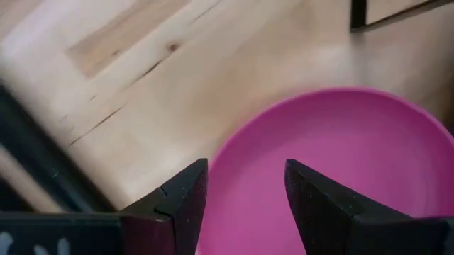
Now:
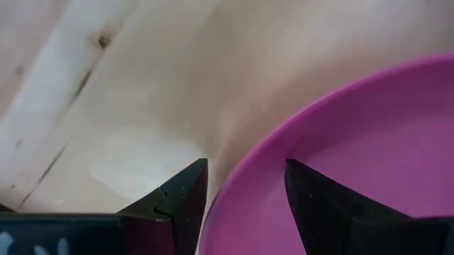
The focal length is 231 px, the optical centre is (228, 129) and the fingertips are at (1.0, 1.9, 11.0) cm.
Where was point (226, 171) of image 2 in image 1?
[215, 151]
